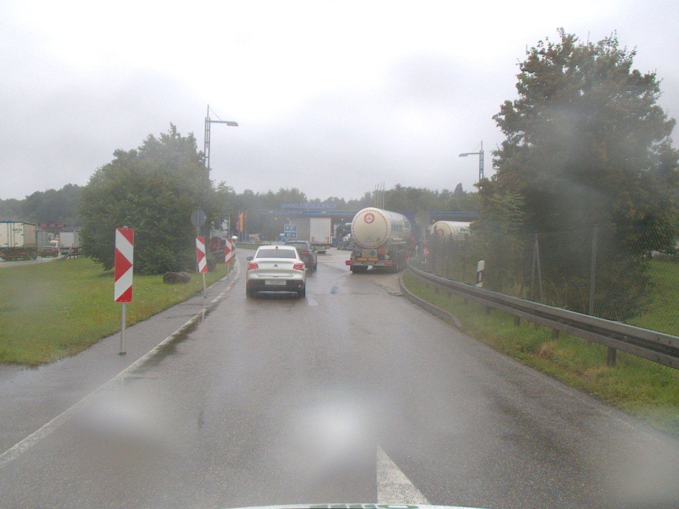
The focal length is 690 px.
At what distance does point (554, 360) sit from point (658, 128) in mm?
16920

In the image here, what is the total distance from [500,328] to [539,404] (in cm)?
577

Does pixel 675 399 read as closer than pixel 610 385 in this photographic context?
Yes

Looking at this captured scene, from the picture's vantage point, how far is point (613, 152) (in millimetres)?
23845

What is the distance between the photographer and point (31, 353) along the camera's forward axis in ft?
29.6

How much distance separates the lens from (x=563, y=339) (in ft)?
35.6

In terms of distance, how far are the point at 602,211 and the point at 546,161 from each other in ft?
8.26

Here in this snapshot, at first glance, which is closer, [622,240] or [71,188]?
[71,188]

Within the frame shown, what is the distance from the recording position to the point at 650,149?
1041 inches

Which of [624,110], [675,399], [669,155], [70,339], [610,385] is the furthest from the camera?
[669,155]

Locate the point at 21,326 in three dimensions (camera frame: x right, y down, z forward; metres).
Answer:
(-5.42, 1.17, 11.57)

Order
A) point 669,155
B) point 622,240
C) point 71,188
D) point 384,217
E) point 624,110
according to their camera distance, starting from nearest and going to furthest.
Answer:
point 71,188, point 624,110, point 669,155, point 622,240, point 384,217

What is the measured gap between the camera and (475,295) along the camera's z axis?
1486 centimetres

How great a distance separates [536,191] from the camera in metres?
25.2

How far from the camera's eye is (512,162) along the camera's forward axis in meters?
24.3

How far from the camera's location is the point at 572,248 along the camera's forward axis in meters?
24.4

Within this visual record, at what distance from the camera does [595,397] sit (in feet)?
24.8

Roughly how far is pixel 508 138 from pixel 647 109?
503 centimetres

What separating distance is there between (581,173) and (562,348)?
53.8 feet

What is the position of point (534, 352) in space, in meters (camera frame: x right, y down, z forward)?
(3.00, 1.44, 10.58)

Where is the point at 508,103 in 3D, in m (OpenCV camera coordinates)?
(6.76, -5.78, 27.50)

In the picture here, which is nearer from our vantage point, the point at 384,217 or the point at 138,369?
the point at 138,369

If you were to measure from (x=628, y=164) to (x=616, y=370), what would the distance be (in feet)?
56.4
